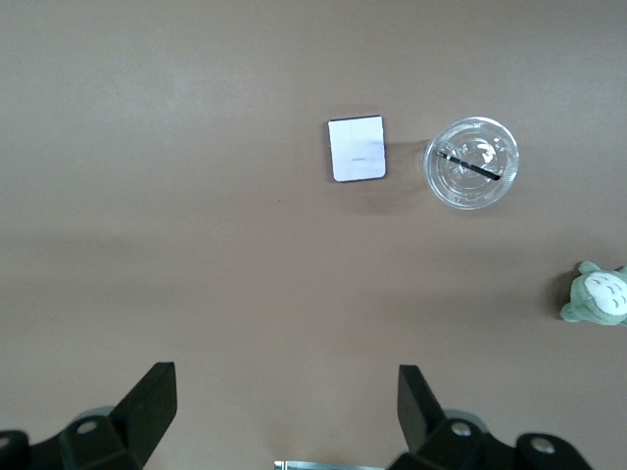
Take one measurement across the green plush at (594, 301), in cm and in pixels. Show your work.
Real size ≈ 7.9 cm
Edges: (593, 321), (598, 267)
Apparent size = √((598 - 593)² + (321 - 267)²) = 54 px
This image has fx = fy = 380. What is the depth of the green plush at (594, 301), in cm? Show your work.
Distance = focal length · real size / apparent size = 380 · 7.9 / 54 = 55.6 cm
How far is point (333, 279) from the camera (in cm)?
59.0
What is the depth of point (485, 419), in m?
0.630
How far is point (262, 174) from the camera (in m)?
0.559
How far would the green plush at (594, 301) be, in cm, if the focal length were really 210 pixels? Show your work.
Distance = focal length · real size / apparent size = 210 · 7.9 / 54 = 30.7 cm
